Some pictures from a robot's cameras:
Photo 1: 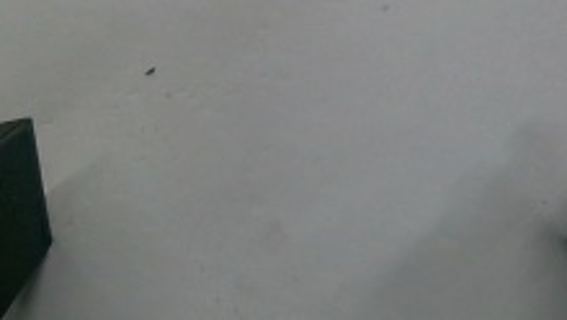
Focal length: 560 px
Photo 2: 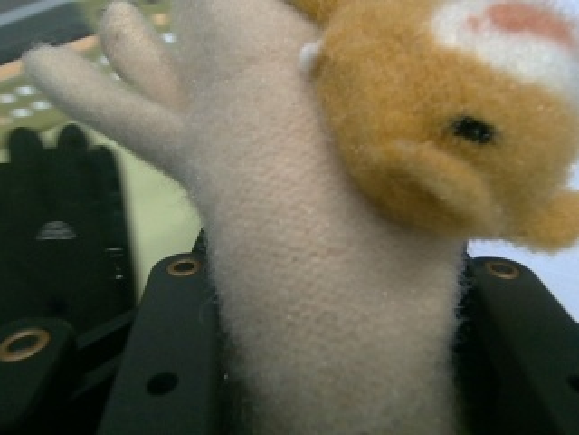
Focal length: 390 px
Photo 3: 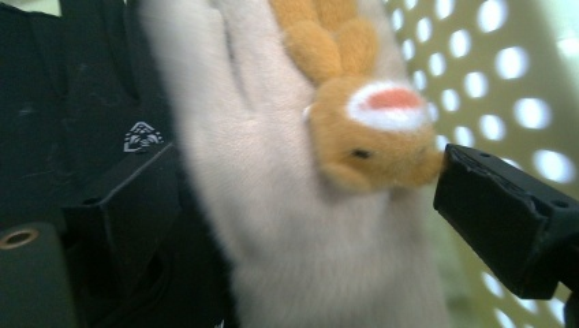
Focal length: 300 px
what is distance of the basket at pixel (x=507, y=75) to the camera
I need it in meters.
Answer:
0.083 meters.
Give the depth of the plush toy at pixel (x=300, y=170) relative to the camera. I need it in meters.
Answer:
0.098 meters.
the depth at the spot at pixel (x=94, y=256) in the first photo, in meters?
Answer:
0.094 meters.
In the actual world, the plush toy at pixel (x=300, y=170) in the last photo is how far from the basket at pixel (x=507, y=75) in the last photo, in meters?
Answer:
0.065 meters.
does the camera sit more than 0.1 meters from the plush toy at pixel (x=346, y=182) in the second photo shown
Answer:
No.
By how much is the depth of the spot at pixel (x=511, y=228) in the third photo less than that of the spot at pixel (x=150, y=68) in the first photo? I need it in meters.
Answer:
0.045 meters.
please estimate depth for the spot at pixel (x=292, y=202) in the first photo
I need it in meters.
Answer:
0.100 meters.
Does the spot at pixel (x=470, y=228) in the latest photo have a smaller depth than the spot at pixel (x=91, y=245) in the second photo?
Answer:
Yes.
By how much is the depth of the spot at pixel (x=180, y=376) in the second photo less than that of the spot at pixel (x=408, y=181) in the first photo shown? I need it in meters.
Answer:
0.048 meters.
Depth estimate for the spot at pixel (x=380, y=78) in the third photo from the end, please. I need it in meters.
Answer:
0.113 meters.
